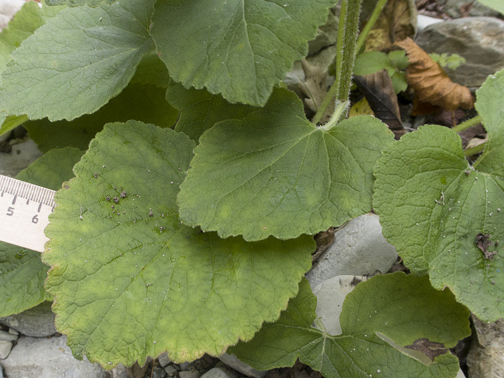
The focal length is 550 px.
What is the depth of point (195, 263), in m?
0.202
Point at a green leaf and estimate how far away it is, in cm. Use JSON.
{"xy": [155, 258], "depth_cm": 20.1}
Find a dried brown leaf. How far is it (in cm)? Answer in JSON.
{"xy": [433, 81], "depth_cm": 28.9}
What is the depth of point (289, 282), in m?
0.195
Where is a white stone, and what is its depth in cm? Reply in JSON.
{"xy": [354, 251], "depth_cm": 24.0}
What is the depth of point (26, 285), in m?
0.232
